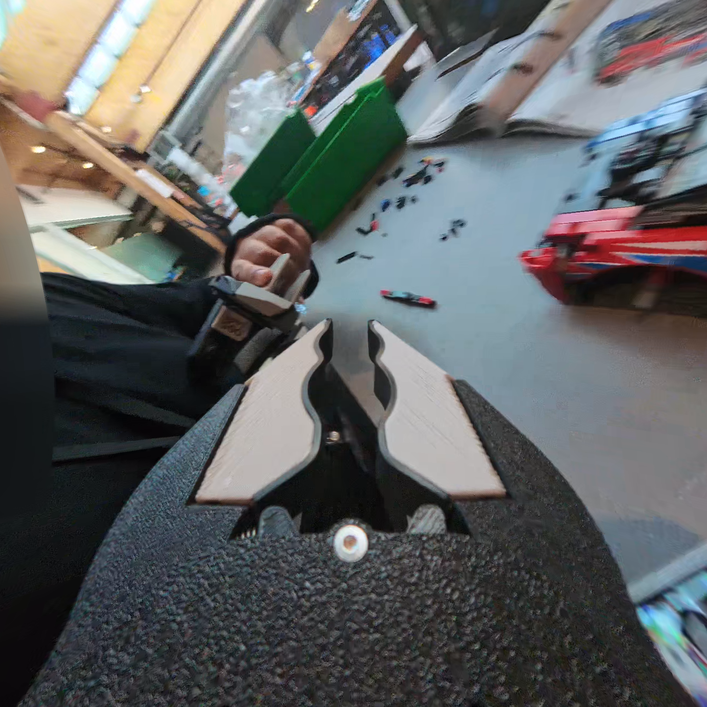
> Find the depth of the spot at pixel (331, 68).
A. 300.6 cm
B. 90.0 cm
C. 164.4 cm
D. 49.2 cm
A
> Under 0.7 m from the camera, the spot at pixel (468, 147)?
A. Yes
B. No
A
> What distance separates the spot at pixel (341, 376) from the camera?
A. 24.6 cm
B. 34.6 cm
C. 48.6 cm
B
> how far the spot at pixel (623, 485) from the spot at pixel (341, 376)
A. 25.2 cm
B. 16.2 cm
A
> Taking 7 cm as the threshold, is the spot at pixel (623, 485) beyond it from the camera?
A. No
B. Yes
B
